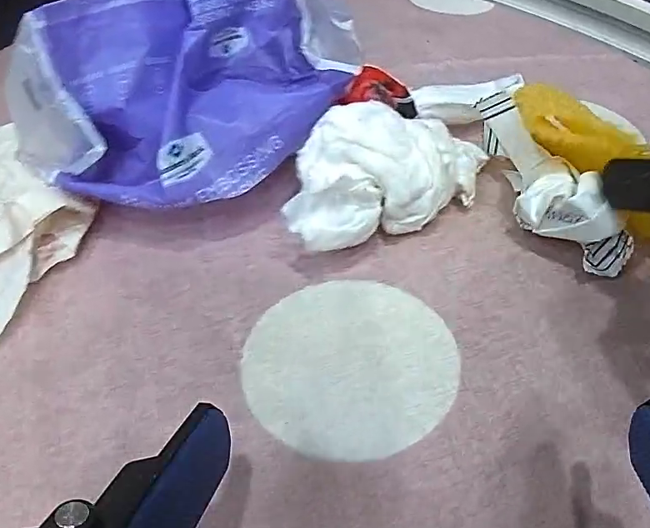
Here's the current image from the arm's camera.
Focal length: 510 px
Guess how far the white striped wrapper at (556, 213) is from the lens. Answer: 6.5 inches
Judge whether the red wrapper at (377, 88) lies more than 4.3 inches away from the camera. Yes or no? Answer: yes
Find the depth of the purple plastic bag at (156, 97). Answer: 7.1 inches
